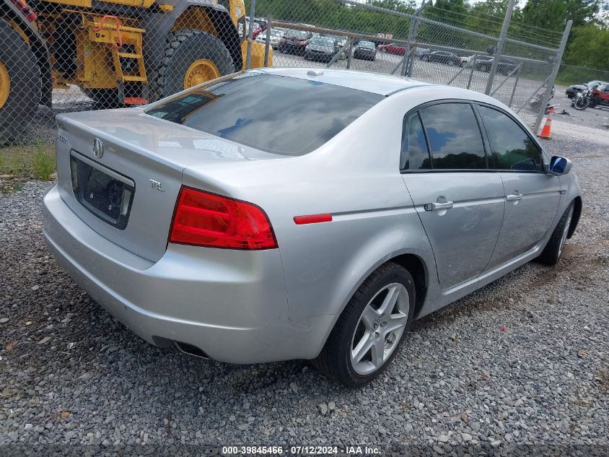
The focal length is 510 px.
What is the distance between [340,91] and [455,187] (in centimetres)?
87

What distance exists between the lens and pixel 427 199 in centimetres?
277

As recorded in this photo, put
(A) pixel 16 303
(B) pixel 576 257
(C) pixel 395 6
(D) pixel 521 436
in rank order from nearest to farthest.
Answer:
(D) pixel 521 436 → (A) pixel 16 303 → (B) pixel 576 257 → (C) pixel 395 6

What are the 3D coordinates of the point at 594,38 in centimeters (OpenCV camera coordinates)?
(2761, -1804, 4870)

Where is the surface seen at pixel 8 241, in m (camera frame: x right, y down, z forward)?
(-2.25, 0.10, 3.89)

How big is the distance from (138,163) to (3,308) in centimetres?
152

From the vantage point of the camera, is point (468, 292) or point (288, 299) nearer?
point (288, 299)

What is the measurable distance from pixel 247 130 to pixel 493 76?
9.65 m

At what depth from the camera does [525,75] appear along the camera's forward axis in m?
13.2

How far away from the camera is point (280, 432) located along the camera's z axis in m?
2.39

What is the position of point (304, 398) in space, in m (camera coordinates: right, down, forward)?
(0.00, 0.87, 2.63)

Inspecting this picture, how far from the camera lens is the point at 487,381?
3.00 m

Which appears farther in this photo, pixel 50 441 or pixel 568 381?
pixel 568 381

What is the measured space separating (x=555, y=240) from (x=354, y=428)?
10.3ft

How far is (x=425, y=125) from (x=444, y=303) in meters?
1.13

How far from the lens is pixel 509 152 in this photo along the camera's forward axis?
3680 millimetres

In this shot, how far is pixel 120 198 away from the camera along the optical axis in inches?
92.5

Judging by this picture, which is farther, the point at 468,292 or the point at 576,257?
the point at 576,257

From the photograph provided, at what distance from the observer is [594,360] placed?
338cm

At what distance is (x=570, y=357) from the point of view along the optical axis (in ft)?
11.1

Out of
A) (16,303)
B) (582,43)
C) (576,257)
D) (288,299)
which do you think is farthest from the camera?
(582,43)

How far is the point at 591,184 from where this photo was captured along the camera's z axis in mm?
9199

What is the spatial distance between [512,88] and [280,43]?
7.79 meters
